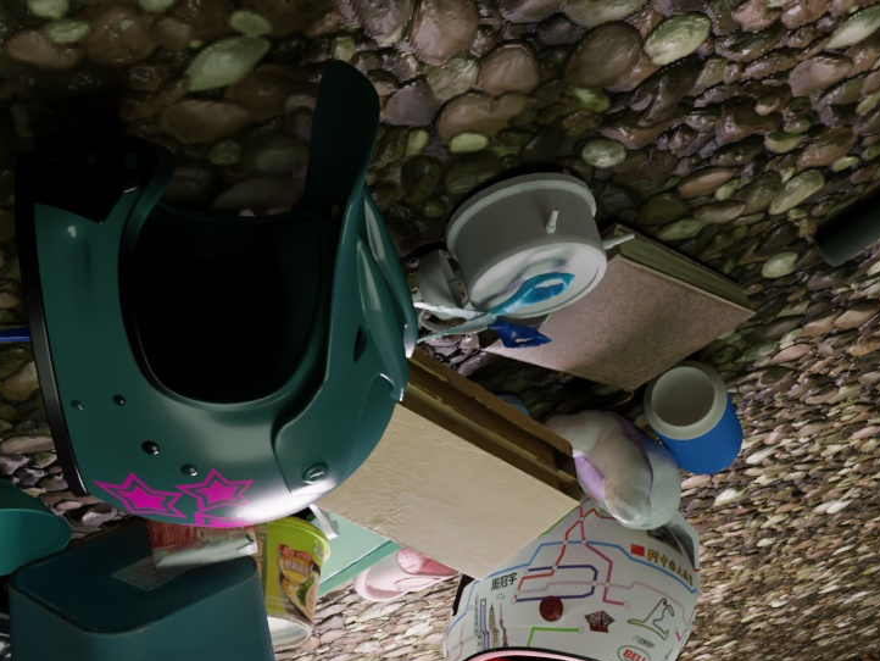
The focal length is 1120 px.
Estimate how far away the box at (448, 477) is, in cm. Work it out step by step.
Edge pixels: (394, 410), (564, 516)
True size ≈ 15.3 cm
Size in the image = √((564 − 394)² + (516 − 410)²) = 200 px
Depth = focal length × true size ÷ size in the image = 1120 × 15.3 ÷ 200 = 85.7 cm
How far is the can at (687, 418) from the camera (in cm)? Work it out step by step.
Edge pixels: (670, 369), (719, 472)
True size ≈ 11.3 cm
Size in the image = √((719 − 670)² + (472 − 369)²) = 114 px
Depth = focal length × true size ÷ size in the image = 1120 × 11.3 ÷ 114 = 111.0 cm
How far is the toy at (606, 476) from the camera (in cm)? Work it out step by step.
Edge pixels: (548, 419), (676, 515)
True size ≈ 15.2 cm
Size in the image = √((676 − 548)² + (515 − 419)²) = 160 px
Depth = focal length × true size ÷ size in the image = 1120 × 15.2 ÷ 160 = 106.4 cm
